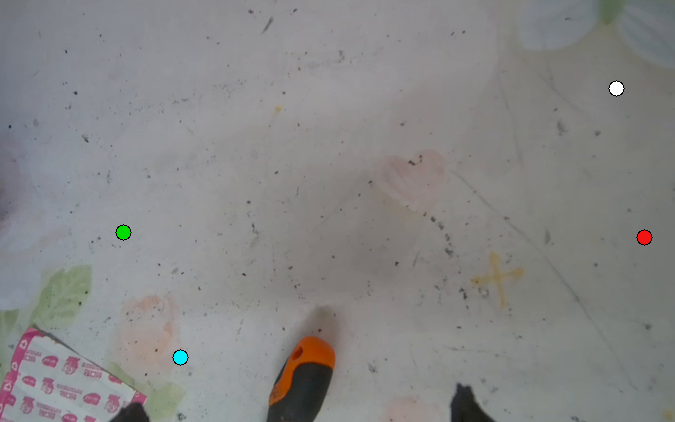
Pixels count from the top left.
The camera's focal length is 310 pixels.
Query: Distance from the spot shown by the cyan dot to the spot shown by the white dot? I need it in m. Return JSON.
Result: {"estimate_m": 0.273}
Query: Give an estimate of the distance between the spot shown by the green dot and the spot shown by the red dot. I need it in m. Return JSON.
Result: {"estimate_m": 0.284}
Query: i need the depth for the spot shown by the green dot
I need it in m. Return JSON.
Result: {"estimate_m": 0.178}
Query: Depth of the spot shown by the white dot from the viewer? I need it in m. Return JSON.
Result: {"estimate_m": 0.187}
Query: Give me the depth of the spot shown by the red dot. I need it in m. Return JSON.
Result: {"estimate_m": 0.175}
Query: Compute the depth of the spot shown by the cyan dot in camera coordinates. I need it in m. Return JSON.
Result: {"estimate_m": 0.167}
